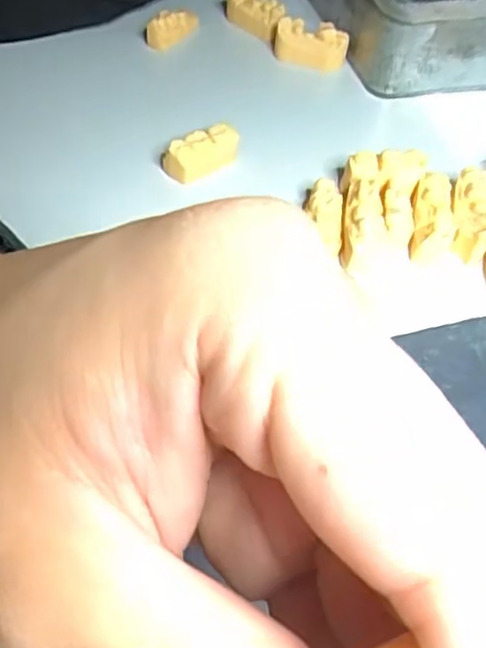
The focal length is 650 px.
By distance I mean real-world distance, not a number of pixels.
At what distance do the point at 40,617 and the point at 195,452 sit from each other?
2.8 centimetres

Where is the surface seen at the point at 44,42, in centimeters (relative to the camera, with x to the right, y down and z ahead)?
(-10.9, -15.5, 35.8)

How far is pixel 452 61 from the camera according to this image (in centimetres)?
33.7

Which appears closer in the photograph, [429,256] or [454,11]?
[429,256]

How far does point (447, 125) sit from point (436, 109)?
0.037 ft

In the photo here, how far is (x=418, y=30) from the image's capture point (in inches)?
12.61

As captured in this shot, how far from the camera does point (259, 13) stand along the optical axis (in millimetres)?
367

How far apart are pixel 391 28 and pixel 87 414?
301 mm

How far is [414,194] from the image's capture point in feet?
0.923

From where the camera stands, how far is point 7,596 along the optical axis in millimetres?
81

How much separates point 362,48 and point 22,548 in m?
0.331

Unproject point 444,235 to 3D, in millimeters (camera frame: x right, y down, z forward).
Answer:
(83, -36, 269)

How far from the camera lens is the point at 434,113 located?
358 millimetres

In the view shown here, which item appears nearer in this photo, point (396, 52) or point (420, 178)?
point (420, 178)

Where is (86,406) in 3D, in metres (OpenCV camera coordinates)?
(-0.019, 0.010, 0.080)

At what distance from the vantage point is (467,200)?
0.913 ft

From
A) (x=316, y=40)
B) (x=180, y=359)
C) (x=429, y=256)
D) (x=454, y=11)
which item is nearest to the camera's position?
(x=180, y=359)

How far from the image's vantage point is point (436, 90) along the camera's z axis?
0.348 meters

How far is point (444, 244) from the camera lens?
0.268 metres

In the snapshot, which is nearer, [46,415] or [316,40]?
[46,415]

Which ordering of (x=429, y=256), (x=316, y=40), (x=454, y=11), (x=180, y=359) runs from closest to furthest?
1. (x=180, y=359)
2. (x=429, y=256)
3. (x=454, y=11)
4. (x=316, y=40)

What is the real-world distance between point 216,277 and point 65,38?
0.337 metres
